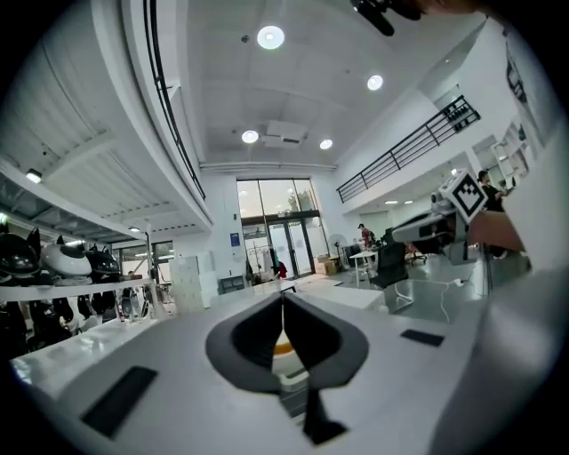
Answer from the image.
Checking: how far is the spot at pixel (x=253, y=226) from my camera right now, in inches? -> The depth is 191.9 inches.
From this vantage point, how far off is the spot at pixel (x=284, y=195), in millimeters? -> 5714 millimeters or so.
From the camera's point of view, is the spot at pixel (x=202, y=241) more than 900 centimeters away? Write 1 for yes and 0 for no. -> 0
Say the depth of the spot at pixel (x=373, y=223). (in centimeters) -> 627.6 centimeters, roughly.
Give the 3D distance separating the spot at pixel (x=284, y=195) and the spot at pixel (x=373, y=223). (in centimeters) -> It's about 488.9 centimeters.
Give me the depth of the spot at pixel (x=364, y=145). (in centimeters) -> I'd say 453.8 centimeters.
